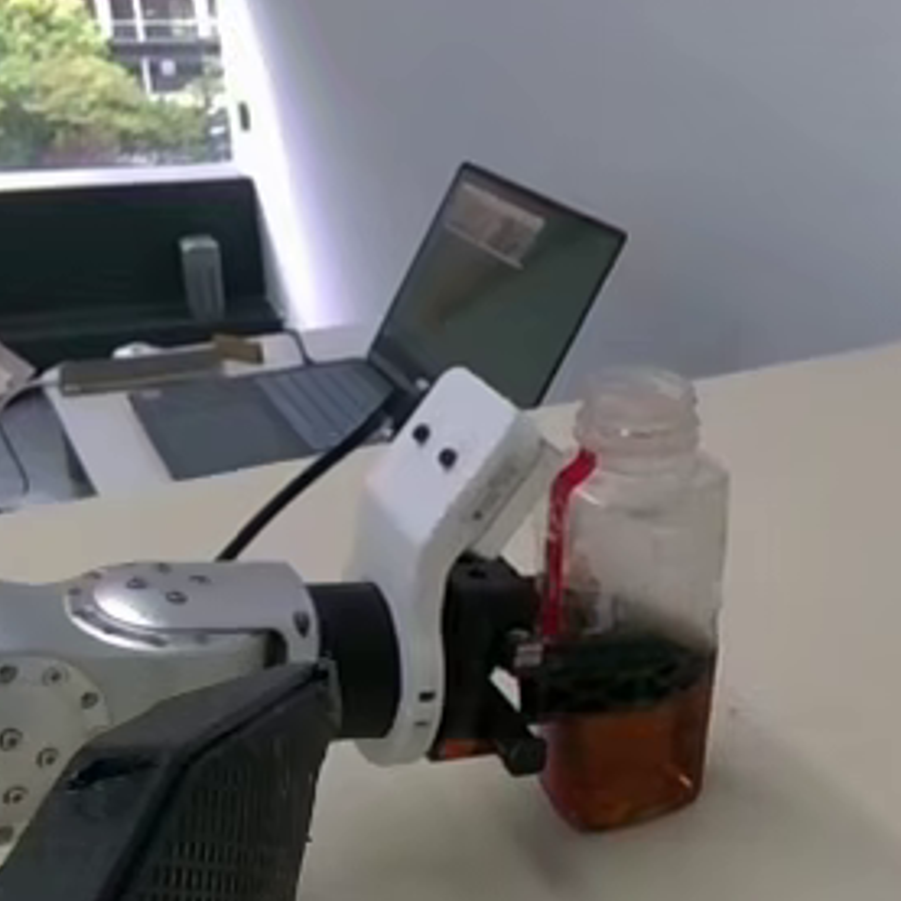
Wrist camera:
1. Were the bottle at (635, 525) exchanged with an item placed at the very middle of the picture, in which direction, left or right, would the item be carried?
right
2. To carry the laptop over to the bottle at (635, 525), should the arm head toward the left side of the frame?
no
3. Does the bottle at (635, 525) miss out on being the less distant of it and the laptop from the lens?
no
